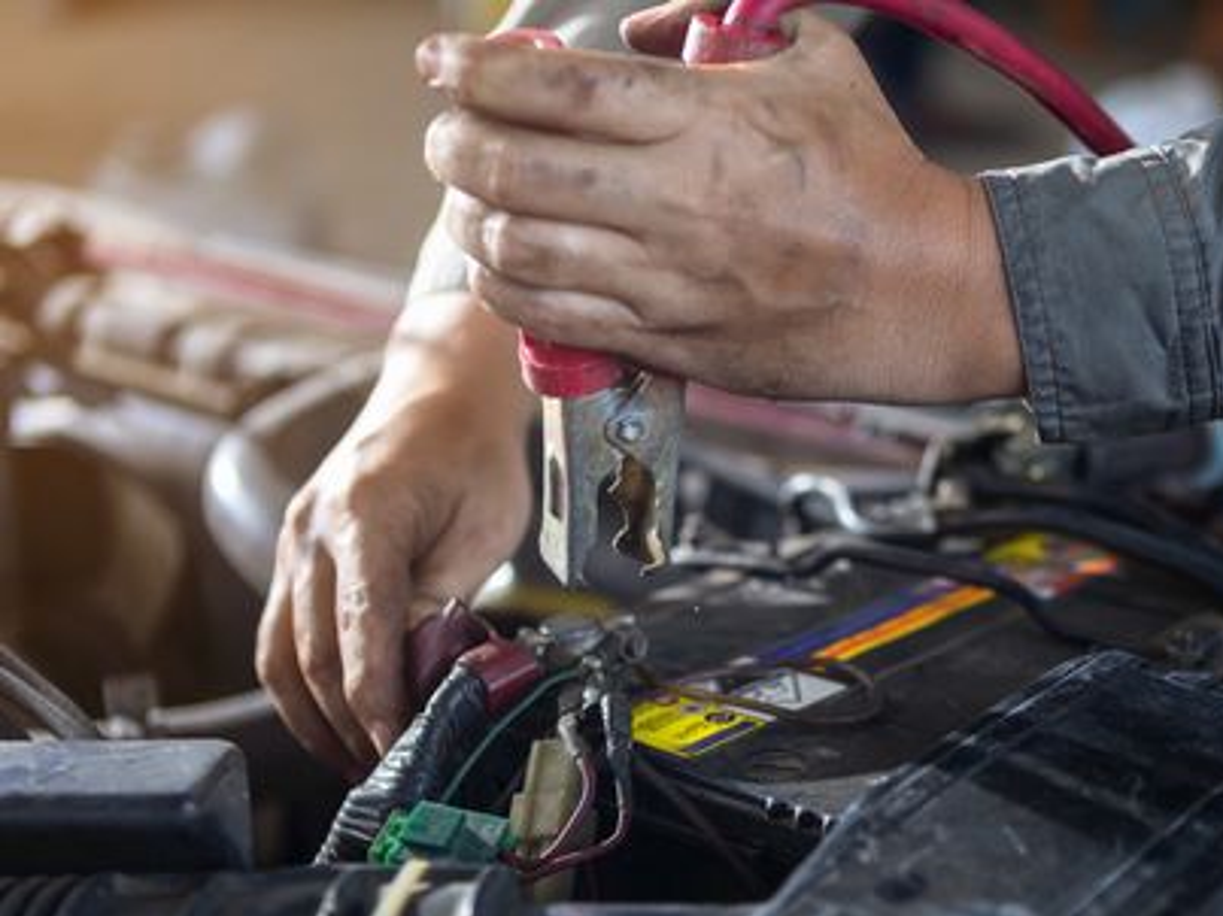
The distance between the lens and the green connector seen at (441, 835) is 81.0 cm.
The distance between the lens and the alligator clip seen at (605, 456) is 84.1 cm.
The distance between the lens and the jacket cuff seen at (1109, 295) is 85.2 cm.
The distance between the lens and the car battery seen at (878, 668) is 92.6 cm.
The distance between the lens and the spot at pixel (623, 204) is 79.0 cm.
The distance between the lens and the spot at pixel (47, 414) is 134.7 cm.
